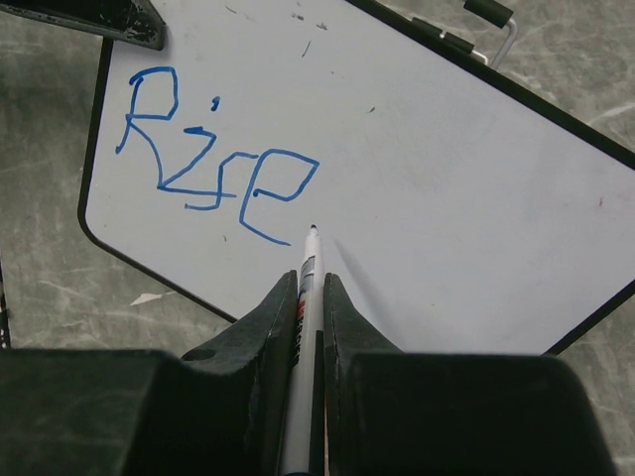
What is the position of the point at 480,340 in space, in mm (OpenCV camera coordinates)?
(93, 62, 231)

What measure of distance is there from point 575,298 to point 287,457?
0.194 metres

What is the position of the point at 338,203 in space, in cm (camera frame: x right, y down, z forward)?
(0.8, -1.8, 21.6)

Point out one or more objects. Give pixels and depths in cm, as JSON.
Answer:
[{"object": "marker", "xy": [307, 270], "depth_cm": 15.6}]

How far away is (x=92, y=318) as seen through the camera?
1.007 feet

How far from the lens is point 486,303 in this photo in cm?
22.1

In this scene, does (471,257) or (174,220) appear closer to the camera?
(471,257)

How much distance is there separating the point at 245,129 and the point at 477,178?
0.405ft

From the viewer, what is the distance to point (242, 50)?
19.4 cm

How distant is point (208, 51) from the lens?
198mm

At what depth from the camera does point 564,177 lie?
0.602 feet

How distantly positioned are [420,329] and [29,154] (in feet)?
1.163

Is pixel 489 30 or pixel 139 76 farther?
pixel 489 30

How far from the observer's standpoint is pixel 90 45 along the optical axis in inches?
13.80

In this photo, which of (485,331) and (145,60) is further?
(485,331)

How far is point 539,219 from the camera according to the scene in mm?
195

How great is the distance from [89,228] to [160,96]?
113 millimetres

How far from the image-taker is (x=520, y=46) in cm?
32.1
